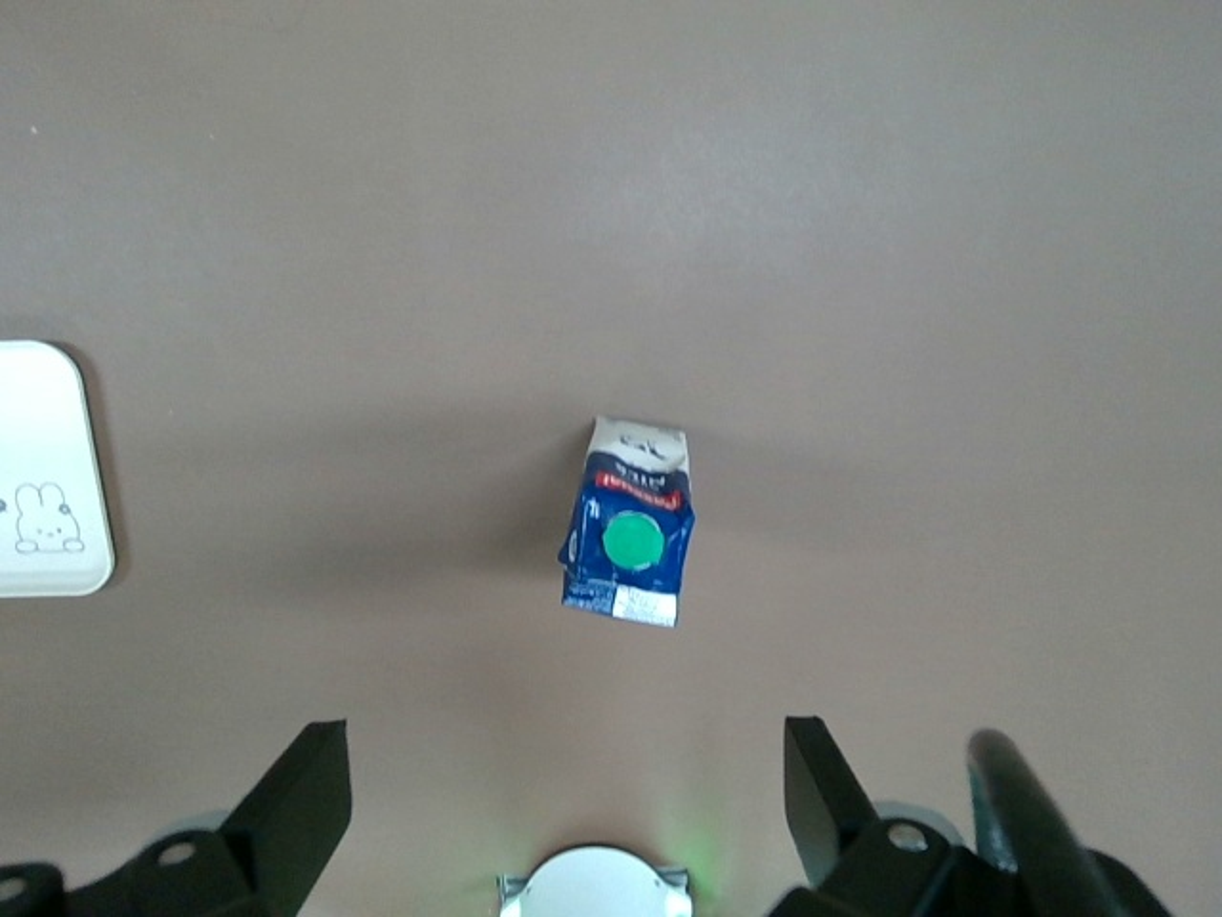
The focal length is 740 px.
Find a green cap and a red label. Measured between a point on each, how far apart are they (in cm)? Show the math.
Green cap: pixel (634, 539), depth ≈ 43.3 cm
Red label: pixel (669, 501), depth ≈ 47.6 cm
Offset in the image plane ≈ 3.1 cm
Depth offset = 47.6 − 43.3 = 4.3 cm
Total distance = √(offset in the image plane² + depth offset²) = √(3.1² + 4.3²) = 5.3 cm
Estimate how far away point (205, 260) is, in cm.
58.5
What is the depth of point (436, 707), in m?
0.68
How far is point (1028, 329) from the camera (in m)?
0.59
